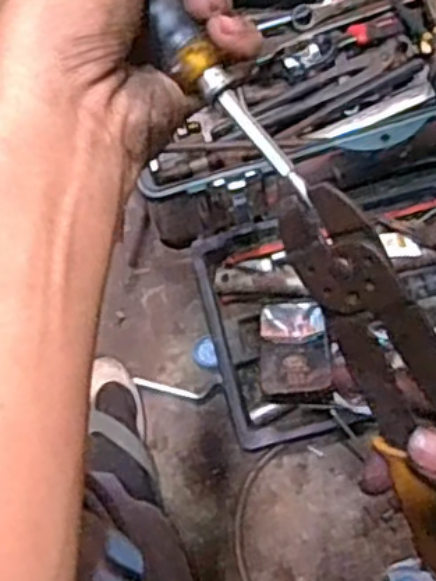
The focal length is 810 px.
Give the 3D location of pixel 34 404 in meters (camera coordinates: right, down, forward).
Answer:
(-0.055, 0.033, 0.248)

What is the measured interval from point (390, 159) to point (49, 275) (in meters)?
0.609

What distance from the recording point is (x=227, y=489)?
0.787 m

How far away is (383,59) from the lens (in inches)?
31.73

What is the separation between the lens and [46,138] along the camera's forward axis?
0.814 feet

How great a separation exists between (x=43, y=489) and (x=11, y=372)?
0.119 ft

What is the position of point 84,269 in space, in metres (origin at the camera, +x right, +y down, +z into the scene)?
(-0.043, -0.007, 0.263)

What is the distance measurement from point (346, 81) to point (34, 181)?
61.8cm

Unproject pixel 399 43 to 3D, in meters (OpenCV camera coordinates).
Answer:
(0.186, -0.253, 0.813)

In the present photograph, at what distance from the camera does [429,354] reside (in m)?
0.319

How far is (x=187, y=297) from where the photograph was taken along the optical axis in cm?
83.8

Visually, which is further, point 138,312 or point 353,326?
point 138,312

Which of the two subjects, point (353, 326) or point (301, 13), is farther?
point (301, 13)

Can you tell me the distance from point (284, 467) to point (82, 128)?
0.587 metres

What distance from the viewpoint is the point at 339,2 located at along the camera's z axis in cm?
83.9

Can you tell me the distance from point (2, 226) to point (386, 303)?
0.489 feet

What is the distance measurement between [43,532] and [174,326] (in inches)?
23.07

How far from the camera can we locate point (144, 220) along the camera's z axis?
85.0 cm

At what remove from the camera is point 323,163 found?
0.734m

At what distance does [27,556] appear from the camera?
24.4 centimetres
